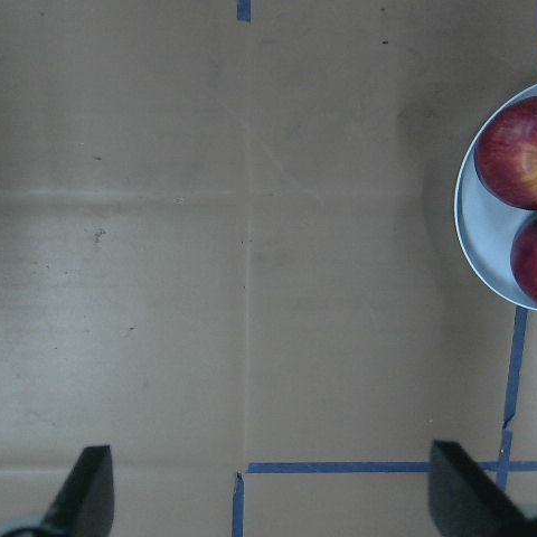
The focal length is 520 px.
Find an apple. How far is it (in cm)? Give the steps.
Position in the image: (529, 156)
Edge pixels: (529, 97), (529, 209)
Apparent size = 209 − 97 = 112 px
True size ≈ 7.7 cm
Depth = focal length × true size / apparent size = 520 × 7.7 / 112 = 35.8 cm
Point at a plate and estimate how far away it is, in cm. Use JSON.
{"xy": [489, 224], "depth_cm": 41.1}
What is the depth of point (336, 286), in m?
0.428
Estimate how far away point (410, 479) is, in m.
0.463
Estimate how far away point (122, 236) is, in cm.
41.9
